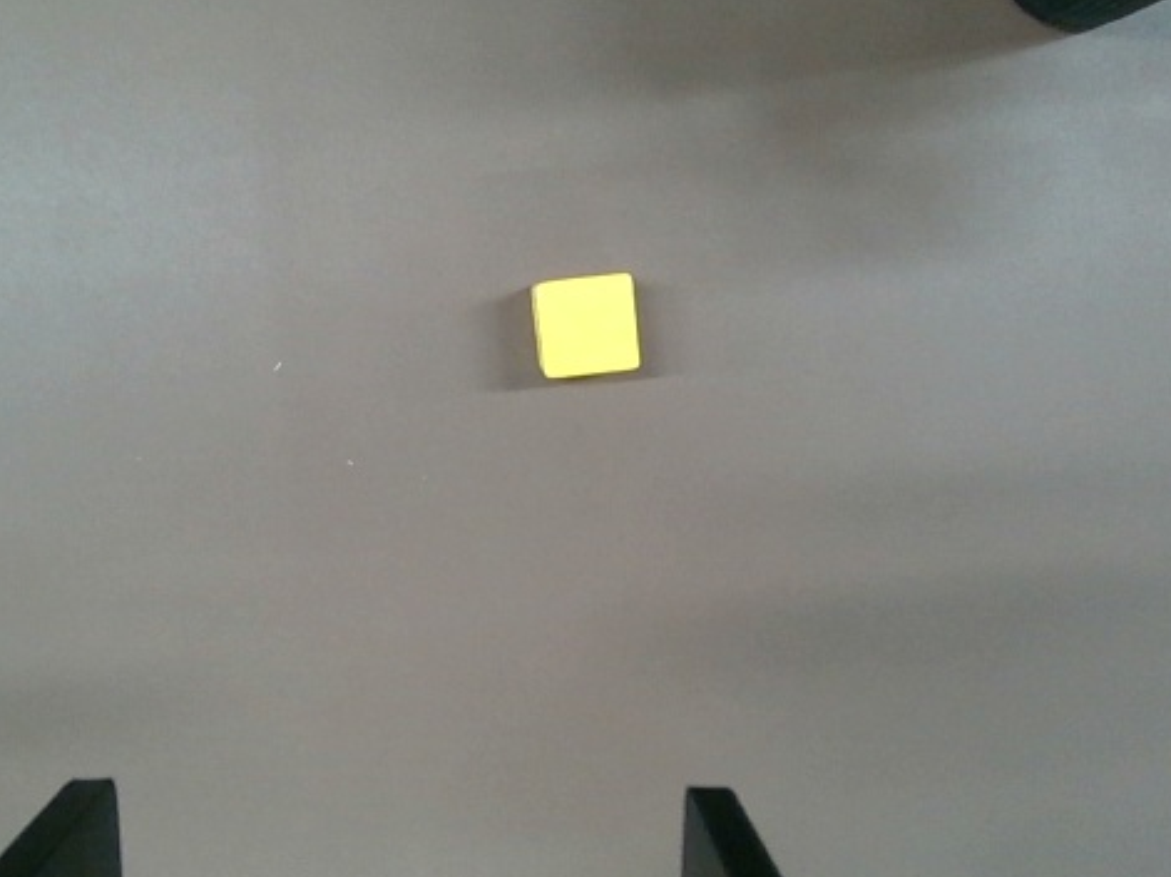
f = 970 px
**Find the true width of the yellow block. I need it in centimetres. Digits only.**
5

